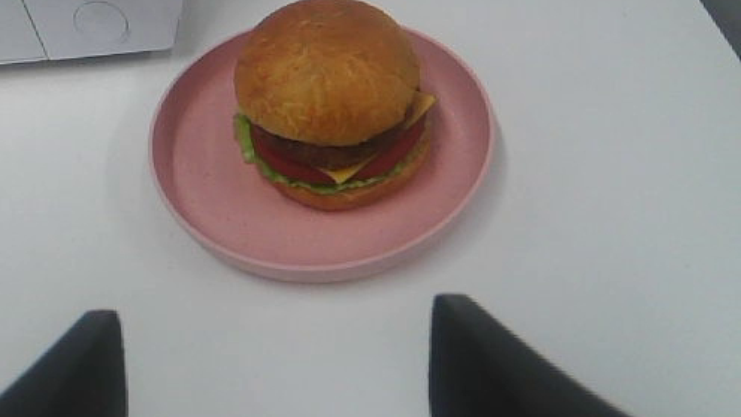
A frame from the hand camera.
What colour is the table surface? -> The table surface is white.
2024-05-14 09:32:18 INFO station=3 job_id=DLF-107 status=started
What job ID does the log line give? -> DLF-107
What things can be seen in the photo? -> A burger on a pink plate, a white table, part of a pale object at the top left, and two dark gripper fingers are in view.
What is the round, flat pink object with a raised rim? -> It is a plate.
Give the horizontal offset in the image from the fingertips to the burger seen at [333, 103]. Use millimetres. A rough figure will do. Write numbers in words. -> Right by forty-one millimetres
